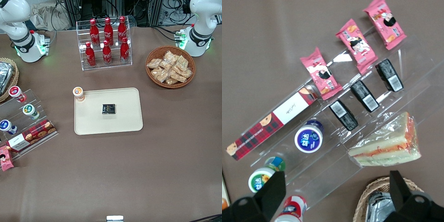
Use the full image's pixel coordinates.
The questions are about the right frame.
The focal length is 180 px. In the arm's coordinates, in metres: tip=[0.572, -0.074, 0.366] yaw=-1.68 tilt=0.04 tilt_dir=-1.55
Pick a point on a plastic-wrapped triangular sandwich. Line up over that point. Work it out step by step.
Plastic-wrapped triangular sandwich: at (387, 144)
Where the gripper would land: (342, 122)
Offset right in the image ≈ 0.078 m
Offset up in the image ≈ -0.024 m
Image right, in the arm's axes = (cos(yaw), sin(yaw)) = (cos(-1.68), sin(-1.68)) = (-0.109, -0.994)
Image up, in the arm's axes = (-sin(yaw), cos(yaw)) = (0.994, -0.109)
Move = offset right · image right + offset up · image up = 0.078 · (-0.109, -0.994) + (-0.024) · (0.994, -0.109) = (-0.032, -0.075) m
New position = tip + move = (0.572, -0.074) + (-0.032, -0.075) = (0.540, -0.149) m
Distance to move = √((-0.032)² + (-0.075)²) = 0.082 m
Lined up before moving (within 0.02 m)? 0.082 ≥ 0.02, so no
